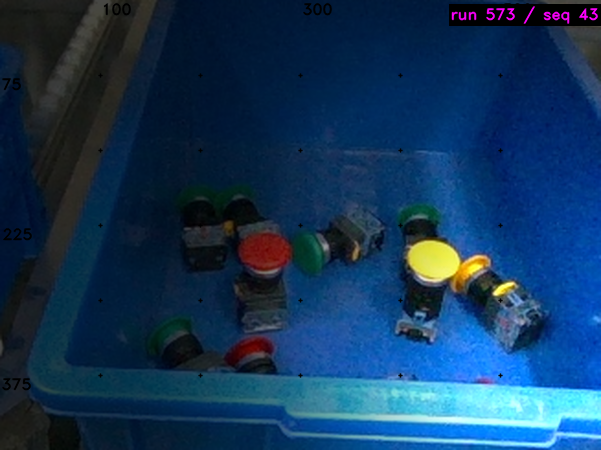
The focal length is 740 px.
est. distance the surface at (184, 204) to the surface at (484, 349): 11 inches
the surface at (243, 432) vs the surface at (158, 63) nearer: The surface at (243, 432)
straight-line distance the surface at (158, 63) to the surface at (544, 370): 15 inches
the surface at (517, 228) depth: 26 inches
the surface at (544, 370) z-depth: 22 inches
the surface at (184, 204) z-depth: 26 inches
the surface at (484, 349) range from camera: 23 inches
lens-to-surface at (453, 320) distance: 24 inches
